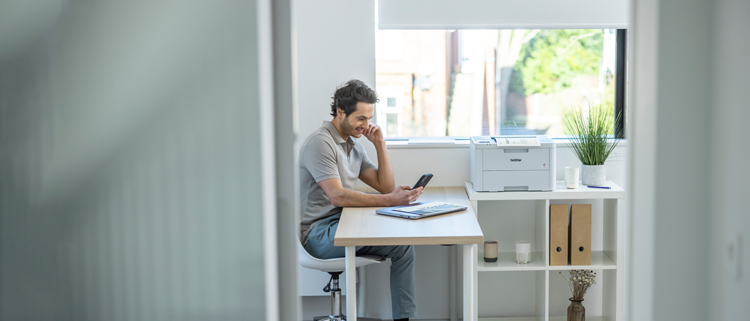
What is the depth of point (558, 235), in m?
2.81
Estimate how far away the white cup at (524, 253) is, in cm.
287.3
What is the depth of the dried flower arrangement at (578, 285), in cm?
292.4
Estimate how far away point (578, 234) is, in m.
2.82
